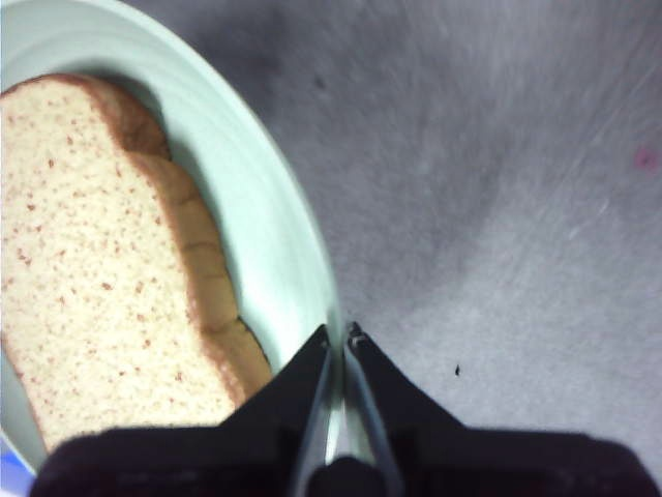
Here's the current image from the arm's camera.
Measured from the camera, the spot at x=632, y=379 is 23.1 cm away.
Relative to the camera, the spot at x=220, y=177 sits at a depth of 16.0 cm.
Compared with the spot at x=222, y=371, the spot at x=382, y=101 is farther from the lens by 8.4 cm.
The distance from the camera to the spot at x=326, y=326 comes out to 12.7 cm.
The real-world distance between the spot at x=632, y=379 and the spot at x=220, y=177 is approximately 21.7 cm.
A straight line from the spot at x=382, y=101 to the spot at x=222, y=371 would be 15.8 cm long.
